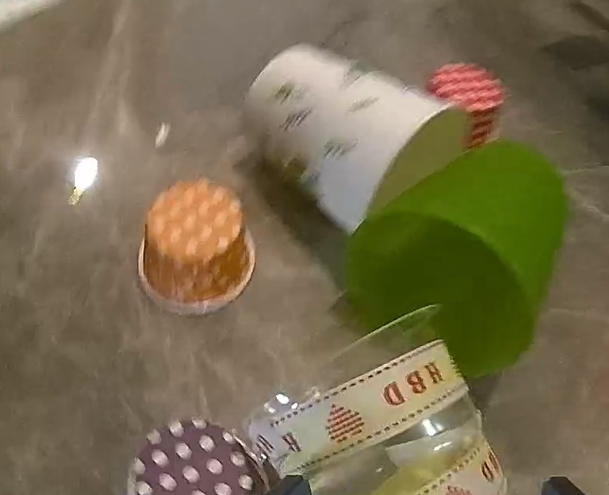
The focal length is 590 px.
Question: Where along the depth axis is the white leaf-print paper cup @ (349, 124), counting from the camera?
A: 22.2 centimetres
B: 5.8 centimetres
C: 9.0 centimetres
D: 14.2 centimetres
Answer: A

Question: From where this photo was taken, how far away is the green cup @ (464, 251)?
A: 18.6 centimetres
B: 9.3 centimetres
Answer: A

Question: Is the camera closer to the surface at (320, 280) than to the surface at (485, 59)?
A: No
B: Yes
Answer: B

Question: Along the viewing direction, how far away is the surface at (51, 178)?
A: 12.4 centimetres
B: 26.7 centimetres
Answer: B

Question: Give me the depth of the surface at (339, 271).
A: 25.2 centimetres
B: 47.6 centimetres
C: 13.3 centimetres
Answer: A

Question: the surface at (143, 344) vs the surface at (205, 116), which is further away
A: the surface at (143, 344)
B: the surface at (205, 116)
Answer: B

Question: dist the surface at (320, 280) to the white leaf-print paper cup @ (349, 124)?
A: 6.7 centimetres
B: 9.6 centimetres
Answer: A

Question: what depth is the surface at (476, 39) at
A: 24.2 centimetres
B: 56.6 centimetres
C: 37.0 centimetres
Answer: C

